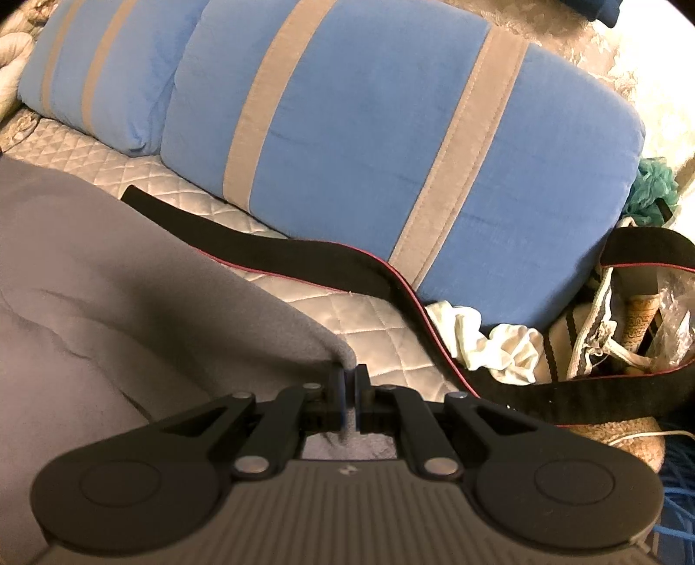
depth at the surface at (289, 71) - 11.1 in
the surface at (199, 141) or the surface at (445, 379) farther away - The surface at (199, 141)
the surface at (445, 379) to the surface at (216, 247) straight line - 10.9 in
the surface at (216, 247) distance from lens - 13.1 in
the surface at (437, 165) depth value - 10.9 in
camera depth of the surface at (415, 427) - 2.8 in
